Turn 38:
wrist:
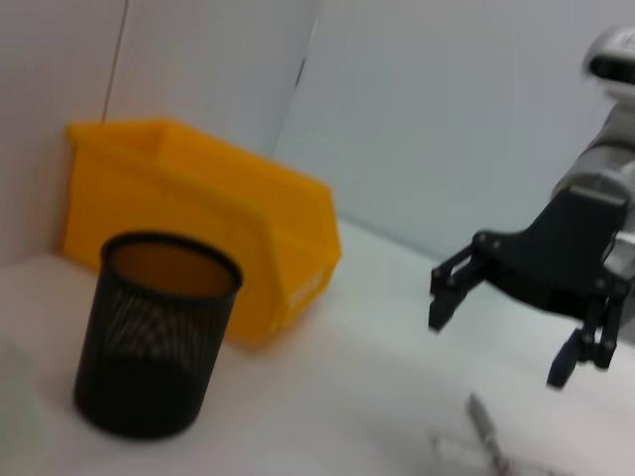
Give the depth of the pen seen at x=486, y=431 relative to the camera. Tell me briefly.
About 465 millimetres.
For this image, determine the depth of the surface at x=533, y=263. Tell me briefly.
349 millimetres.
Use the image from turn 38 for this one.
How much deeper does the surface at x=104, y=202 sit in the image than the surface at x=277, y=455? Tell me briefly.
Something like 110 millimetres.
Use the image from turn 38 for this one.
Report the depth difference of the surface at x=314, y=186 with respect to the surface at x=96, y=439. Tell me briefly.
208 millimetres farther.
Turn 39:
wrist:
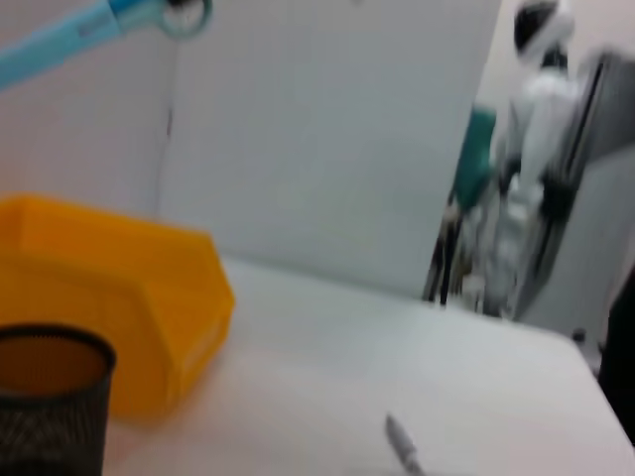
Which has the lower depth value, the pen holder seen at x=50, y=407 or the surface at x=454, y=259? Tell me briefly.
It's the pen holder seen at x=50, y=407.
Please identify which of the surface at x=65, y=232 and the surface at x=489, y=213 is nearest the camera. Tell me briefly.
It looks like the surface at x=65, y=232 is nearer.
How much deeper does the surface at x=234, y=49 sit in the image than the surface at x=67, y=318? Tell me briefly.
Roughly 378 millimetres farther from the camera.
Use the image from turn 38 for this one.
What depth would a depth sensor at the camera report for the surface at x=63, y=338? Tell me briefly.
Looks like 420 millimetres.
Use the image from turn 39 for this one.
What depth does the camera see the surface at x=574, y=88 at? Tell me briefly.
That's 1825 millimetres.
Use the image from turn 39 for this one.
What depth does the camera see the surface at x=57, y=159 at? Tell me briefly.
I'd say 618 millimetres.
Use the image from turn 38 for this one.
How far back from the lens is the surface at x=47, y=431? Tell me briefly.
341 millimetres, roughly.
